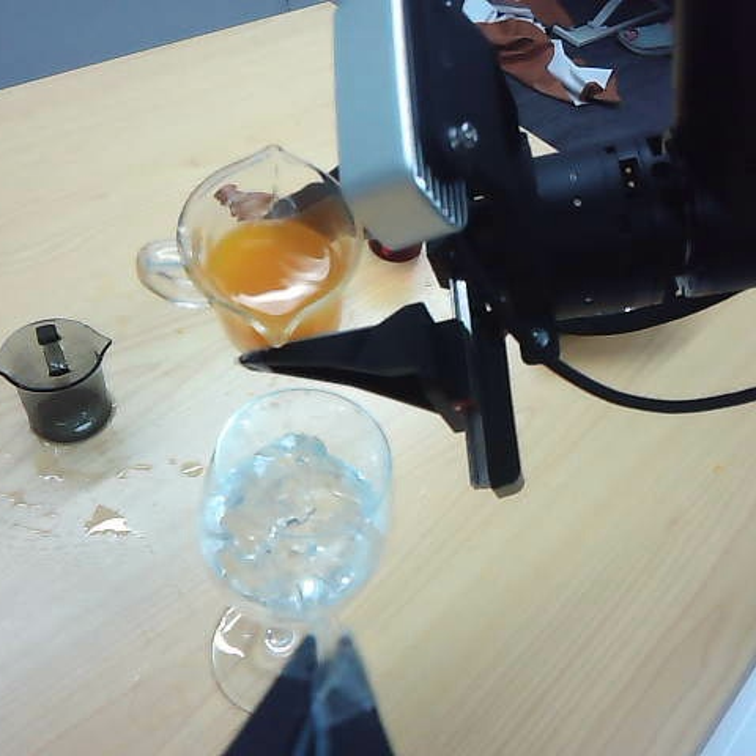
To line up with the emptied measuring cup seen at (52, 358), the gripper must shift left.
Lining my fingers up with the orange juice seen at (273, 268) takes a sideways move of 3.2 centimetres left.
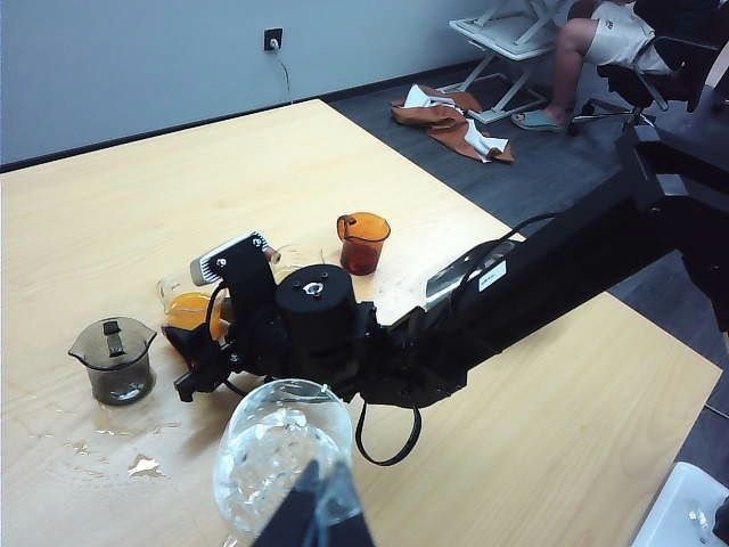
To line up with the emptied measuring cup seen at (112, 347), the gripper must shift left.
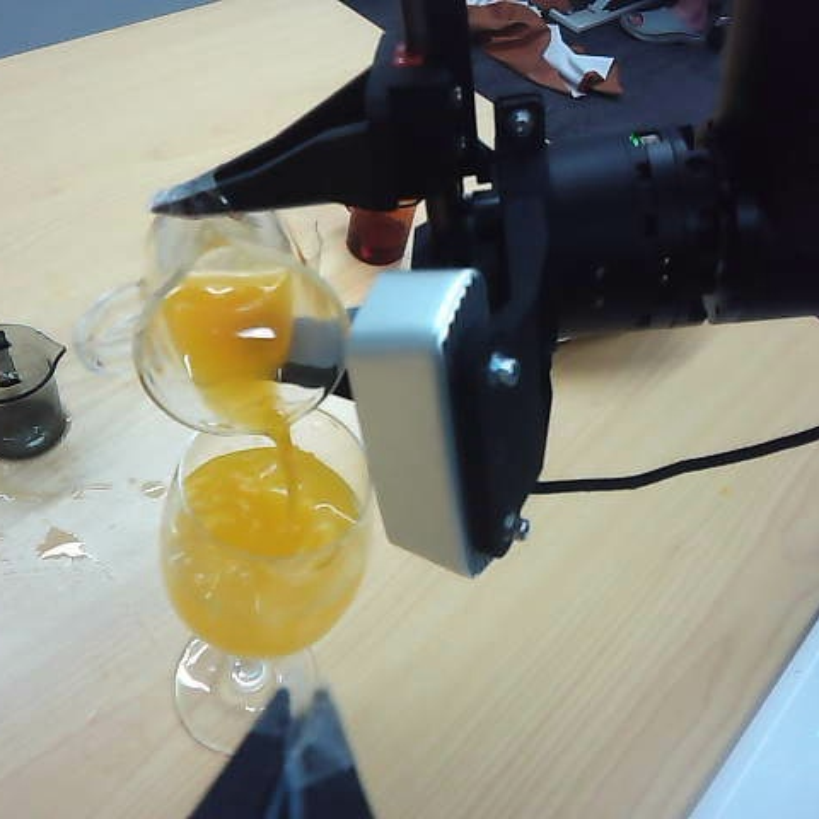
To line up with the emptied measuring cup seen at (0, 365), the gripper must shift left.
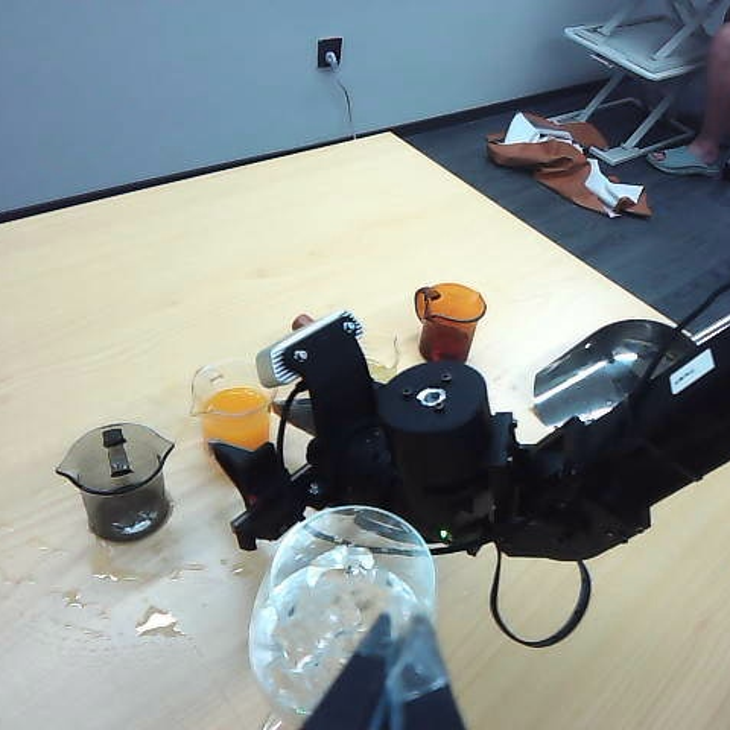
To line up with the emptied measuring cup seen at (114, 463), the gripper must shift left.
